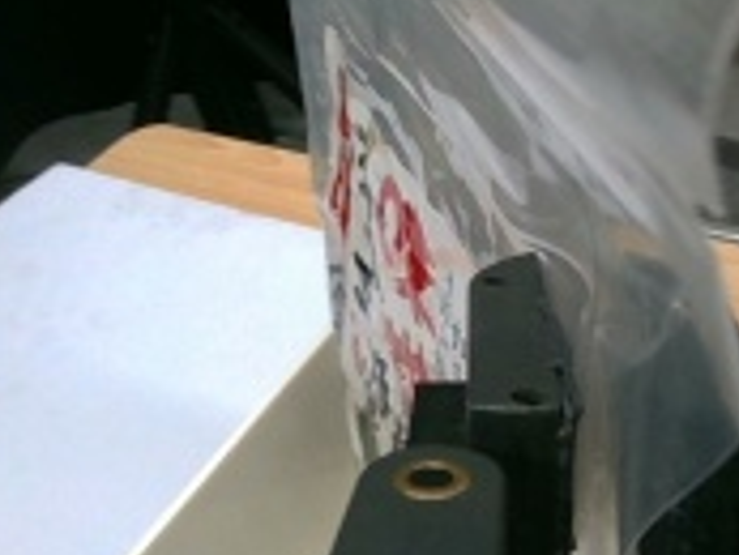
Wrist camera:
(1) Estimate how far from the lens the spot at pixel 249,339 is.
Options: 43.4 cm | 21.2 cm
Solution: 43.4 cm
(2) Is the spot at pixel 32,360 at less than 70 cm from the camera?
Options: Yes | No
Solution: Yes
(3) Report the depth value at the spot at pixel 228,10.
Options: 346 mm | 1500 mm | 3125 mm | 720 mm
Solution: 1500 mm
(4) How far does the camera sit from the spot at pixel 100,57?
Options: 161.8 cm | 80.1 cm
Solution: 161.8 cm
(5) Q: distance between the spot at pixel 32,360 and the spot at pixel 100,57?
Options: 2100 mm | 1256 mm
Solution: 1256 mm
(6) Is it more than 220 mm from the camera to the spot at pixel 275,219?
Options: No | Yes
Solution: Yes
